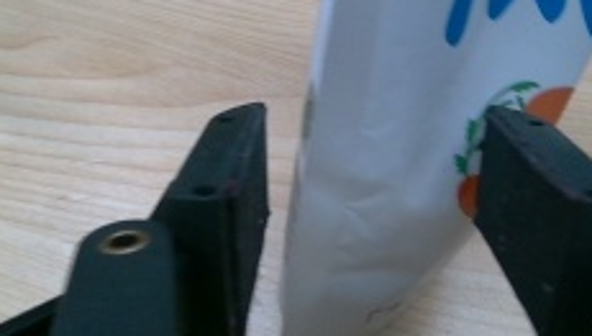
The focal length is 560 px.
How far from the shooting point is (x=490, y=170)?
0.307 feet

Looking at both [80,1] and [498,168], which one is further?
[80,1]

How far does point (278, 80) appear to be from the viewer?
0.723ft

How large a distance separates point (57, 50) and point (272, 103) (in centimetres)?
9.2

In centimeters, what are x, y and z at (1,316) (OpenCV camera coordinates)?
(-7.8, 3.9, 15.5)

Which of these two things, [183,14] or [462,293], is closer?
[462,293]

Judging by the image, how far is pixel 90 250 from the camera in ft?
0.23

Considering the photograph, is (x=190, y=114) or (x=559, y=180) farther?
(x=190, y=114)

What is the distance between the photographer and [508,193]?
8.7cm

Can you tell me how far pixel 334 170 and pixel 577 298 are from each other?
39 millimetres

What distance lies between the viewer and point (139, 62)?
0.23 m

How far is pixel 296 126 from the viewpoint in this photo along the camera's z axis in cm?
20.4

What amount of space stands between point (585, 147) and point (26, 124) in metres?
0.20

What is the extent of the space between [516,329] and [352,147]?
98mm

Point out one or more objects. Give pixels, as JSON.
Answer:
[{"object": "pouch", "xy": [480, 16]}]

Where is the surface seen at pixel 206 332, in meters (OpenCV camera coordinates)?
(-0.012, 0.023, 0.081)

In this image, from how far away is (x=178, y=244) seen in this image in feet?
0.25

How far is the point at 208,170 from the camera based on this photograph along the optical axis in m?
0.08
